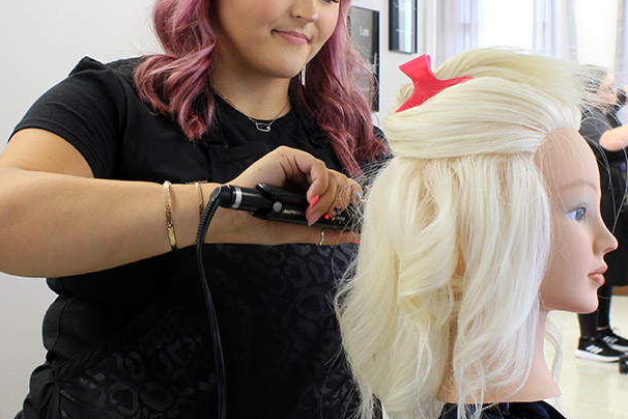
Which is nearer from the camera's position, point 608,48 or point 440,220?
point 440,220

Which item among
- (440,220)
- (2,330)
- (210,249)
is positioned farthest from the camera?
(2,330)

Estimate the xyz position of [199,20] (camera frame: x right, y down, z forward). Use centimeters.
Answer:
(-17, -27, 133)

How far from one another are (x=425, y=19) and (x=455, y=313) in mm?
7549

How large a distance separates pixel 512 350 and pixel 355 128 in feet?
1.70

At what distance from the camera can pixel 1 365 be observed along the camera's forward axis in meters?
2.57

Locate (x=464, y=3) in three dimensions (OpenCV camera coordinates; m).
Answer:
(1.35, -1.84, 8.26)

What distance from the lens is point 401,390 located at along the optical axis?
1105 millimetres

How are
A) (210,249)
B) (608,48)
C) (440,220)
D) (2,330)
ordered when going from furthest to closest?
(608,48)
(2,330)
(210,249)
(440,220)

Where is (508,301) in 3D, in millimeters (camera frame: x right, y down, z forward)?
(217, 102, 1054)

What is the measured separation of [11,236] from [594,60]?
24.9 ft

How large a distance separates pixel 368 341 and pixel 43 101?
510 mm

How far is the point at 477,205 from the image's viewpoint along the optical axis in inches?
41.2

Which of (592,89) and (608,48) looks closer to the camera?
(592,89)

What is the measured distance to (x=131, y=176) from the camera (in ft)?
4.09

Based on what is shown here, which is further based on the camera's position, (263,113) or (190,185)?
(263,113)

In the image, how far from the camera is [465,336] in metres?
1.07

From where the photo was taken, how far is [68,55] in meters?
2.44

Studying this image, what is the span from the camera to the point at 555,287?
1122 mm

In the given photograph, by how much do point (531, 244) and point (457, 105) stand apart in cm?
18

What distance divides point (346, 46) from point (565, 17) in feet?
22.7

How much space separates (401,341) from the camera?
1.10m

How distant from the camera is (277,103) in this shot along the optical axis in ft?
4.64
